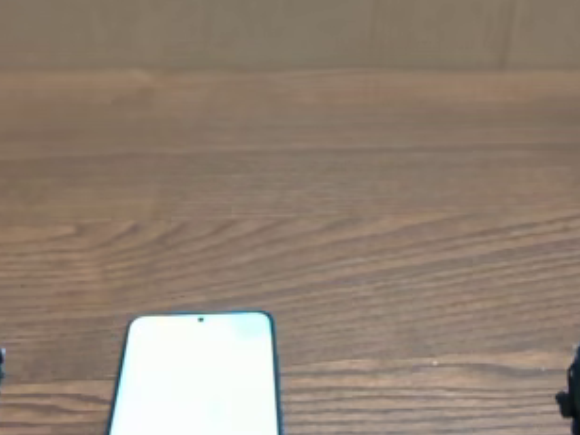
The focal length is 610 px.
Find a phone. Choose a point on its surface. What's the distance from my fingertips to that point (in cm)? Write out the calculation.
Where the fingertips would meet: pixel (287, 355), depth: about 9.5 cm
Phone: pixel (193, 426), depth: about 26.4 cm
Ahead = object depth - fingertip depth = 26.4 - 9.5 = 16.9 cm
Right of the fingertips: about -4.2 cm
Down from the fingertips: about 9.1 cm
Distance = sqrt(ahead^2 + right^2 + down^2) = sqrt(16.9^2 + (-4.2)^2 + 9.1^2) = 19.6 cm
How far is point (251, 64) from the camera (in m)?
0.628
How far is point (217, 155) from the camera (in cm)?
47.8
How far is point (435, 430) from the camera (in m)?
0.276
